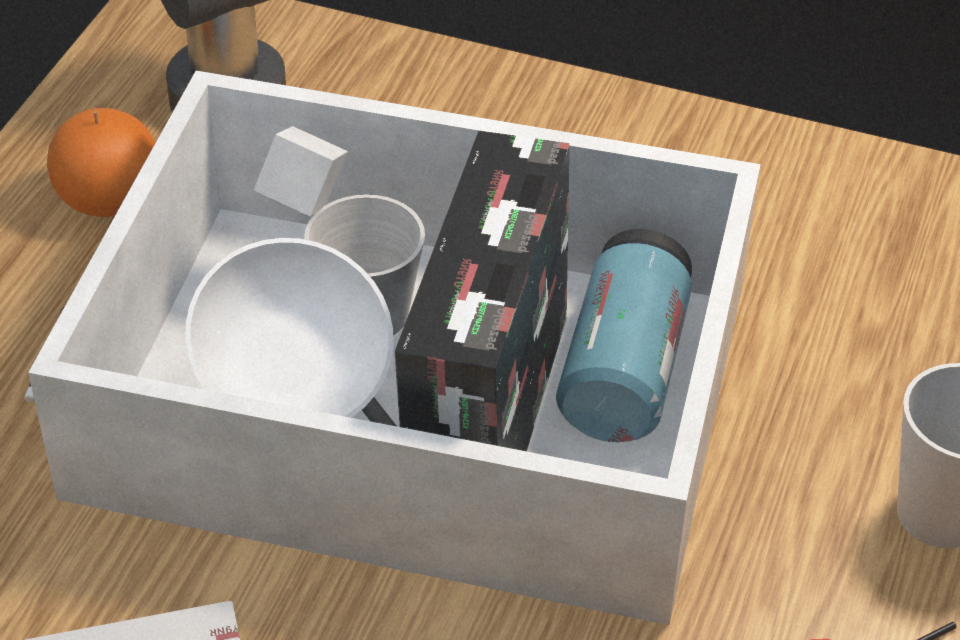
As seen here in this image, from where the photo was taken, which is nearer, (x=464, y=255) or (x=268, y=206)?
(x=464, y=255)

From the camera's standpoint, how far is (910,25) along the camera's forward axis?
10.160ft

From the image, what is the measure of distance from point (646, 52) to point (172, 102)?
161.1 centimetres

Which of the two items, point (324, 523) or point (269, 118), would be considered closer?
point (324, 523)

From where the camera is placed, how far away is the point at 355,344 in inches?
50.41

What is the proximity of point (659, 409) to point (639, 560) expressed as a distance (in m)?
0.135

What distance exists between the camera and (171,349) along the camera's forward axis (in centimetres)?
136.2

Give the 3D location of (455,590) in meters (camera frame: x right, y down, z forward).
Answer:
(-0.015, 0.168, 1.225)

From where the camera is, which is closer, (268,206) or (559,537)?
(559,537)

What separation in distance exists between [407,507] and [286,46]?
54.7cm

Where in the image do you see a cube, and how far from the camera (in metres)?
(300, 171), 1.317 metres

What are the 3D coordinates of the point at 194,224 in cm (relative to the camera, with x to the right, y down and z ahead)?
(-20.3, -6.8, 140.8)

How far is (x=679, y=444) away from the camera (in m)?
1.152

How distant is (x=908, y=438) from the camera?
120.3 cm

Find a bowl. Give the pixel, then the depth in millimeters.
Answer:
(291, 328), 1285 millimeters

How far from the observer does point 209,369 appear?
1249 millimetres

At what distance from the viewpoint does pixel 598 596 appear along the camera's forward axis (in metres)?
1.205

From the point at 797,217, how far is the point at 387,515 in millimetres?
443

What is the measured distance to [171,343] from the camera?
1.366 m
